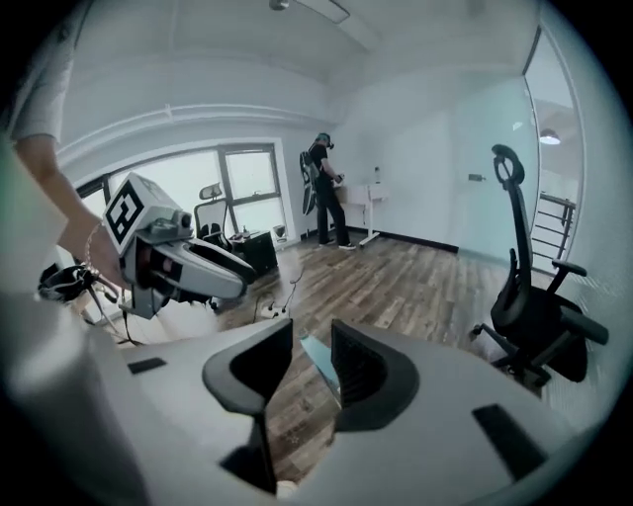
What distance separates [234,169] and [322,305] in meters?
2.391

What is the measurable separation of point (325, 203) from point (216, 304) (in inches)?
76.32

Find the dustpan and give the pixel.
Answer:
(319, 362)

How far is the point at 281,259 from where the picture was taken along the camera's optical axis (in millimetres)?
2213

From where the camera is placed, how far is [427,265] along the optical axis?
154.7cm

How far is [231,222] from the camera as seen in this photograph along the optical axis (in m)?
2.233

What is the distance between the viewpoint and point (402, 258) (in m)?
1.777

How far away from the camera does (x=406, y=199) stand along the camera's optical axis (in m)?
1.980

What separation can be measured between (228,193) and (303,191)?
1285 mm

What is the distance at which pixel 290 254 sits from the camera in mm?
2339

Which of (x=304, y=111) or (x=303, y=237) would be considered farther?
(x=303, y=237)

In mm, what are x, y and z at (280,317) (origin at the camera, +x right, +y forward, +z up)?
(-282, 1125, -561)

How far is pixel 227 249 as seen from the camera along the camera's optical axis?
153.4 cm

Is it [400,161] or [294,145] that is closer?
[400,161]

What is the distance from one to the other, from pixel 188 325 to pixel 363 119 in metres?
3.611

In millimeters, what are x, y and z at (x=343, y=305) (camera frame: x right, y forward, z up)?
(242, 1208, -489)

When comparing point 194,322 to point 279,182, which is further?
point 279,182

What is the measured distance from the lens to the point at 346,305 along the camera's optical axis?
1203 millimetres
